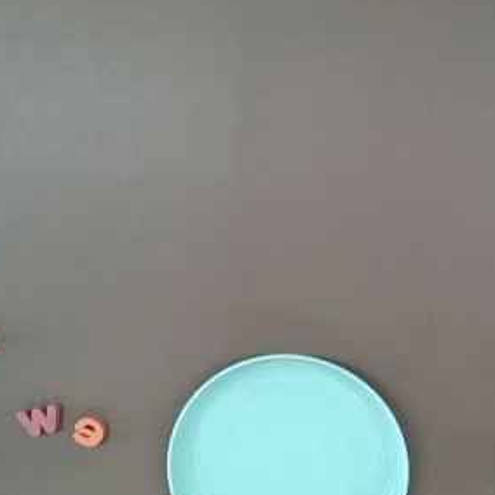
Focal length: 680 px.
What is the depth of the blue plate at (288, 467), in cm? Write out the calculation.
Physical size ≈ 19.8 cm
Edges: (168, 468), (408, 468)
Size in the image = 408 - 168 = 240 px
Distance = focal length × physical size / size in the image = 680 × 19.8 / 240 = 56.1 cm
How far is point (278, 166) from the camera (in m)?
0.538
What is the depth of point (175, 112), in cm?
53.5
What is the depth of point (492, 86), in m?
0.521
